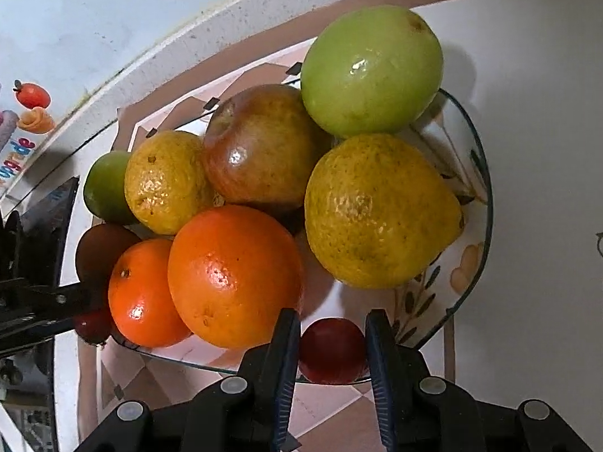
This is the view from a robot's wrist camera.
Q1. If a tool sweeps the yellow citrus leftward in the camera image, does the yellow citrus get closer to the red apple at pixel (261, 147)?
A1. Yes

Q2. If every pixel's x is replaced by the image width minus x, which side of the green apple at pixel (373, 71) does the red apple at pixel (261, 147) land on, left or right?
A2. Right

